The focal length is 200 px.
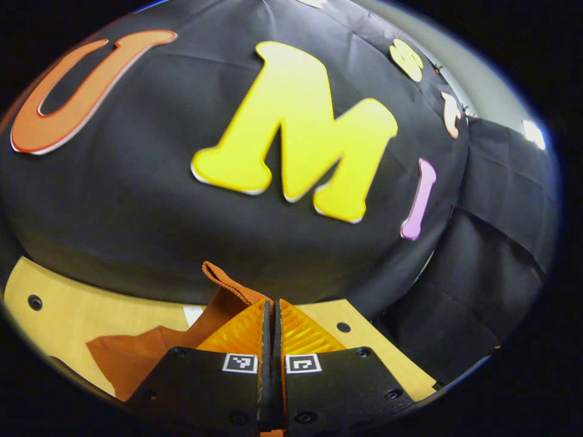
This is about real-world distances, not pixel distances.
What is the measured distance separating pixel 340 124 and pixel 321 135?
54 millimetres

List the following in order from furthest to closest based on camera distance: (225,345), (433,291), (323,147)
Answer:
(433,291) → (323,147) → (225,345)

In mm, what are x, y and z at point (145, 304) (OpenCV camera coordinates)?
(-344, 235, 321)

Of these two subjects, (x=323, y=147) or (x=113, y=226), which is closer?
(x=113, y=226)

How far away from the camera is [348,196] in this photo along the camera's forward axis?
0.385 m

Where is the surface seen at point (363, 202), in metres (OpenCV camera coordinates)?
(0.161, -0.041, 0.412)

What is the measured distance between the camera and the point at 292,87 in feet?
0.817

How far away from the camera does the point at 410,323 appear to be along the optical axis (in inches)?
26.66

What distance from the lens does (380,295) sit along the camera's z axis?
736 millimetres

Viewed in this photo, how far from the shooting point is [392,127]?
1.212 feet

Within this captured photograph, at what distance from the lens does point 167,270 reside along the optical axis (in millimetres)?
295

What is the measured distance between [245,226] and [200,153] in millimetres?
153

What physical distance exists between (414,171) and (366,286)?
50.5 cm

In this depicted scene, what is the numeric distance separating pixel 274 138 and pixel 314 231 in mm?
210

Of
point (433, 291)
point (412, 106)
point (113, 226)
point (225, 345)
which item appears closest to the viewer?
point (225, 345)

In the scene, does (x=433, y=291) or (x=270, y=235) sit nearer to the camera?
(x=270, y=235)

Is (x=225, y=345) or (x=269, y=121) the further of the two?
(x=269, y=121)

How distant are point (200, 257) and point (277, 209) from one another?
0.169 meters

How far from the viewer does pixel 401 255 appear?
66.0cm

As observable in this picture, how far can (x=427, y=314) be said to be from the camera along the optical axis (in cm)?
62.7

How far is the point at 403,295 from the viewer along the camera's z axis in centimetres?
79.4

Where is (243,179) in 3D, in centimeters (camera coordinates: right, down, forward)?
(-7.3, -6.7, 28.4)
